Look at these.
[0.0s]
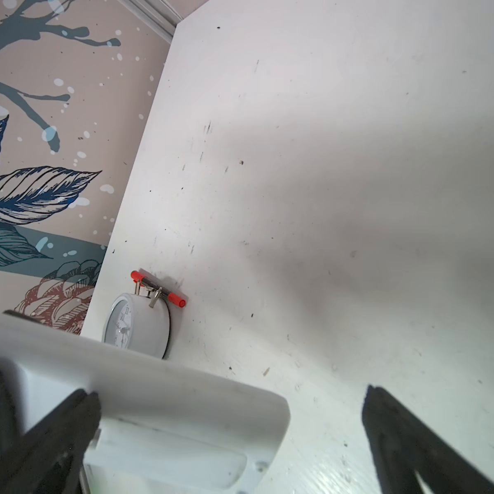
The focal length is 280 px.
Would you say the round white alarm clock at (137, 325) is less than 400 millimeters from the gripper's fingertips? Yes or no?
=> Yes
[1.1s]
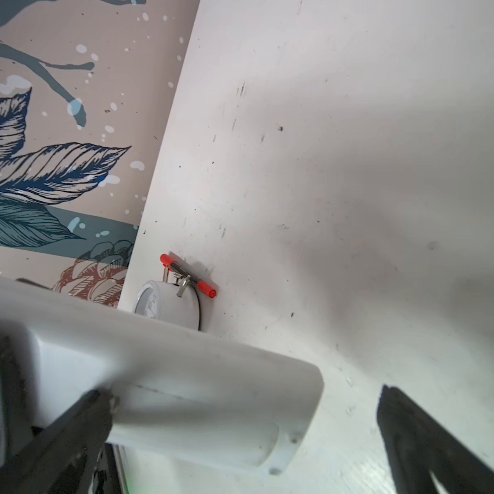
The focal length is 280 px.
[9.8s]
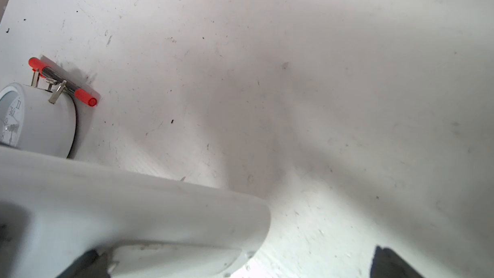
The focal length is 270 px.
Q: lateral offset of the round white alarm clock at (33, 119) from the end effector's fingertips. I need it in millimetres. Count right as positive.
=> -180
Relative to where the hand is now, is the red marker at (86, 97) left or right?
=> left
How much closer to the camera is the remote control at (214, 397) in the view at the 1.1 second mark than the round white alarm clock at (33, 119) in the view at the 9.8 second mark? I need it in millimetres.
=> 153
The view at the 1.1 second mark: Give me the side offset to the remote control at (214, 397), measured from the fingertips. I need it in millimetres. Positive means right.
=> -9
